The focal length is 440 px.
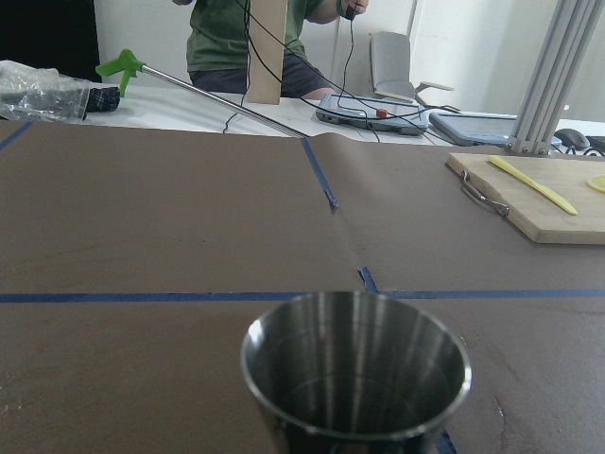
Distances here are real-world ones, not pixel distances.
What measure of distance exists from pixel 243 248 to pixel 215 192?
0.122 meters

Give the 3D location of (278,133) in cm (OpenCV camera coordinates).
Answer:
(-5.8, -22.5, 103.4)

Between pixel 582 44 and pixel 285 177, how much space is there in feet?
1.671

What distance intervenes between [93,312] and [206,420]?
0.126 m

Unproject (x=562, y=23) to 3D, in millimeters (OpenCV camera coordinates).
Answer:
(386, -307, 649)

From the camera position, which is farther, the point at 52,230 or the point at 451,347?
the point at 52,230

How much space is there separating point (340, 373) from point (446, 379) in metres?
0.050

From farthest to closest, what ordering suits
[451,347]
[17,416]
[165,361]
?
[165,361] > [17,416] > [451,347]

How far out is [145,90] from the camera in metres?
1.242

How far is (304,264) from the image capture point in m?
0.396

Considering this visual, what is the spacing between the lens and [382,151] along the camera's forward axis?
691 millimetres

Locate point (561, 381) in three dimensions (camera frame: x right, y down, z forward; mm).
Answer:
(180, 106, 306)

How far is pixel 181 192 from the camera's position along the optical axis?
495mm

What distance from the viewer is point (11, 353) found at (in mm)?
275

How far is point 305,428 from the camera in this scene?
149 mm

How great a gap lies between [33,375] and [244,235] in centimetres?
21.2

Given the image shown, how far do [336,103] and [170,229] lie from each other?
916 mm

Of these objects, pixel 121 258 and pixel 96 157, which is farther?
pixel 96 157

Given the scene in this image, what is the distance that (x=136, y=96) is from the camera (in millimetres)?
1186

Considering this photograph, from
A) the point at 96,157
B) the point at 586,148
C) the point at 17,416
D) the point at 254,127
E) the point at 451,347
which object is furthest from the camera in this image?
the point at 586,148

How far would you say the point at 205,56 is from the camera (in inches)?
58.71

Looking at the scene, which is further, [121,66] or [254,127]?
[121,66]

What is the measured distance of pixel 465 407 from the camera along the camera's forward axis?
27.7 centimetres
